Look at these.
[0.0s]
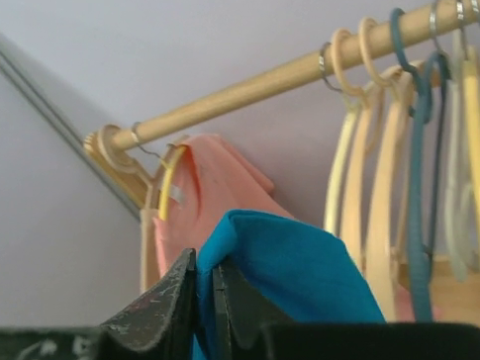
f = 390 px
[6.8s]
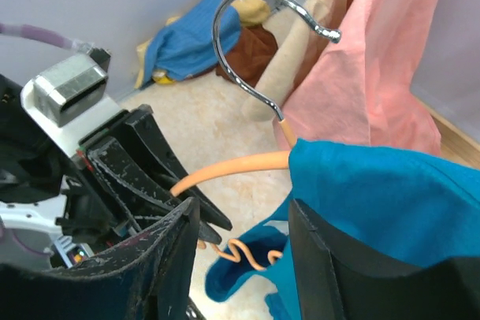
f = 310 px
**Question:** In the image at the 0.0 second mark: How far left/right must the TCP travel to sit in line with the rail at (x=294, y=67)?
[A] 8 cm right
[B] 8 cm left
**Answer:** [A]

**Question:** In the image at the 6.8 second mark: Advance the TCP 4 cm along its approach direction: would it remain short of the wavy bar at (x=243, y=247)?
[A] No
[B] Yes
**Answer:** [A]

